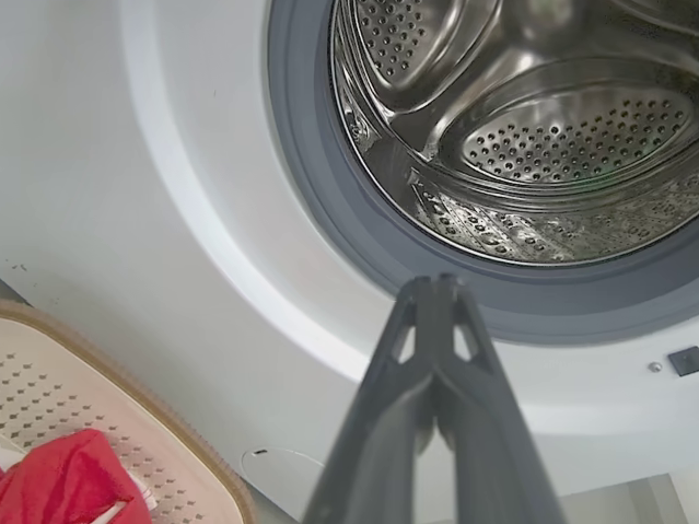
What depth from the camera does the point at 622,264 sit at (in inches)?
15.09

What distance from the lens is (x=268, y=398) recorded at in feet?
1.620

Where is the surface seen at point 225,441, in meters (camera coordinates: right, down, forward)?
(-0.119, 0.177, 0.559)

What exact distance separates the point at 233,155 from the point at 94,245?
144mm

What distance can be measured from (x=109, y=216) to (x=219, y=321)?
110mm

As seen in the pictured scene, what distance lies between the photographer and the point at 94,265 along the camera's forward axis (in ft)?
1.517

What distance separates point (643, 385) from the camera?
0.379 metres

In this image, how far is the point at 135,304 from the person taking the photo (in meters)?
0.475

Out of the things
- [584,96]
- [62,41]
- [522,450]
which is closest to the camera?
[522,450]

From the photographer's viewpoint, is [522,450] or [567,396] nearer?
[522,450]

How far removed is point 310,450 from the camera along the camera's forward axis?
1.719 feet

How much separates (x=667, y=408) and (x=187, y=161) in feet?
1.288

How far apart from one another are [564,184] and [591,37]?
20.2 cm

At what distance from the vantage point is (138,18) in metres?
0.337

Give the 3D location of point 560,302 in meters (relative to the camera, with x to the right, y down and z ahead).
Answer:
(0.158, 0.031, 0.387)

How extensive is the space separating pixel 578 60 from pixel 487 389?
2.164ft

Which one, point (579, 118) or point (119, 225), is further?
point (579, 118)

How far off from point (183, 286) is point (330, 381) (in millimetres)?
137

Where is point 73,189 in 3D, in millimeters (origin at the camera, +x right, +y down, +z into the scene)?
(-193, -51, 419)

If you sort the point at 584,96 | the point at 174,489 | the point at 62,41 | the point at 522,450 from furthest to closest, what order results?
the point at 584,96
the point at 174,489
the point at 62,41
the point at 522,450

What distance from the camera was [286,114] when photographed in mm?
349

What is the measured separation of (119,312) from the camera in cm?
48.7

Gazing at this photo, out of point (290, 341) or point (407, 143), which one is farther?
point (407, 143)
